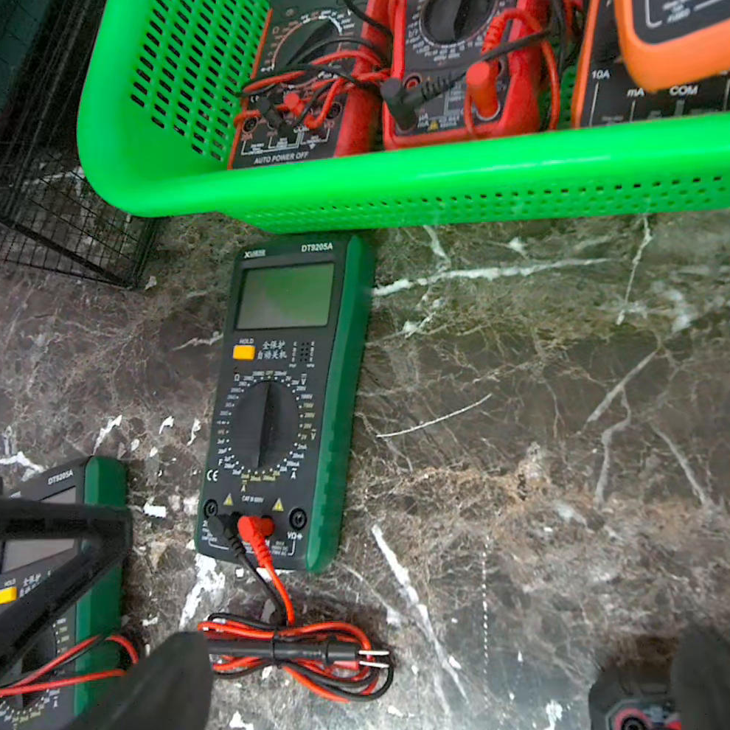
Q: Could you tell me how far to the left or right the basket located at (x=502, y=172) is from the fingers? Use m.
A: 0.020 meters right to line up with the basket located at (x=502, y=172).
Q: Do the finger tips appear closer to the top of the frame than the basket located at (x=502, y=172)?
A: No.
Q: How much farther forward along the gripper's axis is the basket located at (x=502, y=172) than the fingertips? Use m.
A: That'd be 0.115 meters.
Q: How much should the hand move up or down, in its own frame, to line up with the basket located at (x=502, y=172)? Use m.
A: The TCP, moving up or down in gripper coordinates to center on the basket located at (x=502, y=172), needs to go 0.071 meters up.
